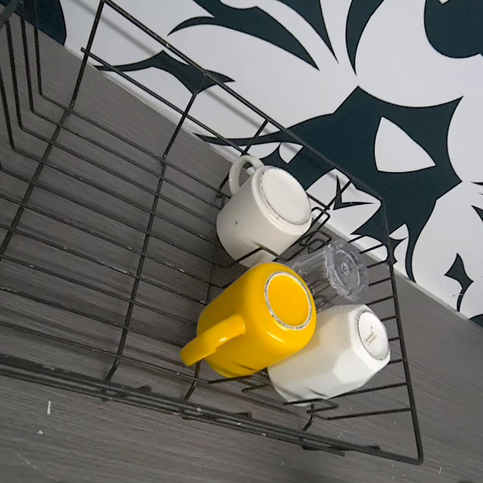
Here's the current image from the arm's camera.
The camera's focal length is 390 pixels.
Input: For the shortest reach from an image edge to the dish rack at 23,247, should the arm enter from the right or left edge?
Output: left
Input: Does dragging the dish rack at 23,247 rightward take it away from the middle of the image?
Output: no
